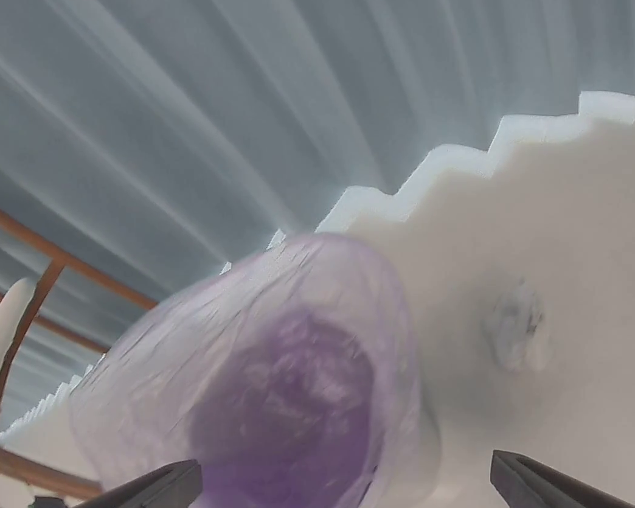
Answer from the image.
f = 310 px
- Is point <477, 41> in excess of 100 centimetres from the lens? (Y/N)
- N.
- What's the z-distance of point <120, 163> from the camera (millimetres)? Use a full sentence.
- Point <120, 163> has a depth from the camera of 530 millimetres.
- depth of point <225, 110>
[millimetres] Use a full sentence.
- From where the picture was taken, point <225, 110> is about 526 millimetres away.
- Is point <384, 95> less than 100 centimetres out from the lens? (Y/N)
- Y.
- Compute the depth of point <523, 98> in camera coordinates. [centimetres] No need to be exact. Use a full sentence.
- The distance between the lens and point <523, 98> is 54 centimetres.
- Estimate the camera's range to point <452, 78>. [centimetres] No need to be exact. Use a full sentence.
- The range from the camera to point <452, 78> is 51 centimetres.
